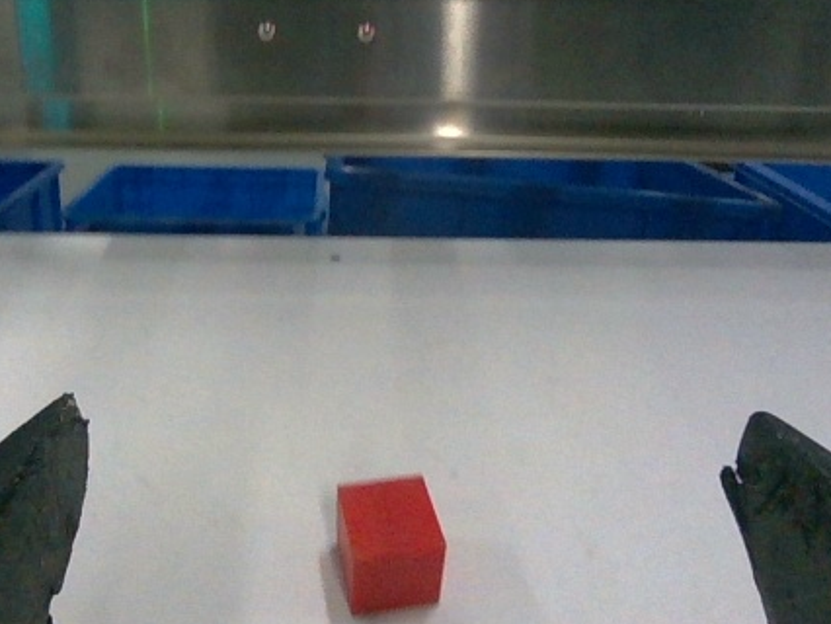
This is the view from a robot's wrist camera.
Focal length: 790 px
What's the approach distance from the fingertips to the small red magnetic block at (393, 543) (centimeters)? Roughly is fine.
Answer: Approx. 12 centimetres.
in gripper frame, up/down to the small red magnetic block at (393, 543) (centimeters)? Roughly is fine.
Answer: Around 16 centimetres down, I think.
